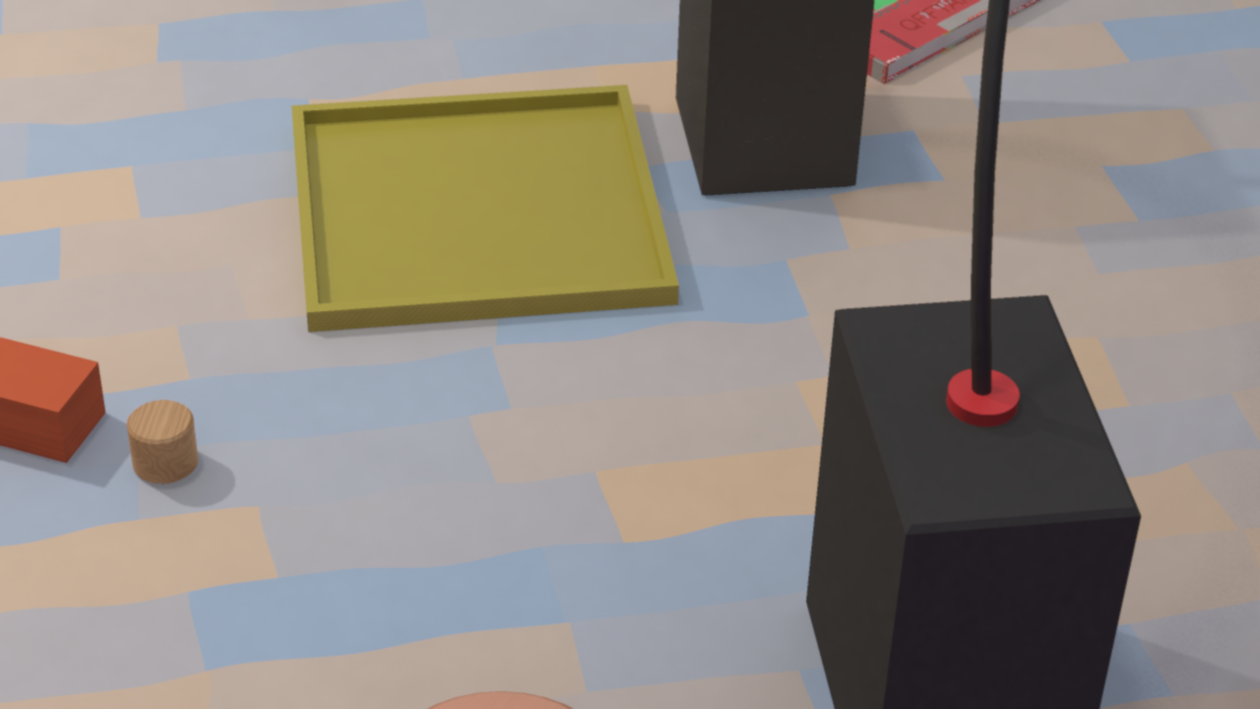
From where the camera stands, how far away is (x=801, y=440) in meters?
0.965

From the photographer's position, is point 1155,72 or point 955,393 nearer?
point 955,393

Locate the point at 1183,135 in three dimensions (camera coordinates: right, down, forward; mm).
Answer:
(253, -100, 1131)

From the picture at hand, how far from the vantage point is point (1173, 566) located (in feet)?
3.008

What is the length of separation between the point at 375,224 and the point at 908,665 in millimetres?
384

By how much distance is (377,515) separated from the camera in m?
0.928

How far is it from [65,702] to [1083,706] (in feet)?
1.132

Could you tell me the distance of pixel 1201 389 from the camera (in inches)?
39.16

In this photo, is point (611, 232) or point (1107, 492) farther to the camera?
point (611, 232)

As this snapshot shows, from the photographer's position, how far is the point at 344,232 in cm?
105.5

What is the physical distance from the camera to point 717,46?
1.035 metres

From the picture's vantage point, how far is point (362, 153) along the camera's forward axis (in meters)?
1.100

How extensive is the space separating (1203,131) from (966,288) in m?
0.170

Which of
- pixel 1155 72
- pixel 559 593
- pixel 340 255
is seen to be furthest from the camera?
pixel 1155 72

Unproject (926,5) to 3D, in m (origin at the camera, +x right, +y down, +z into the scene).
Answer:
(0.143, -0.168, 1.190)

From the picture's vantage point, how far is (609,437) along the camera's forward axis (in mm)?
964

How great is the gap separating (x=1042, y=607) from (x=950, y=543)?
4.5 cm
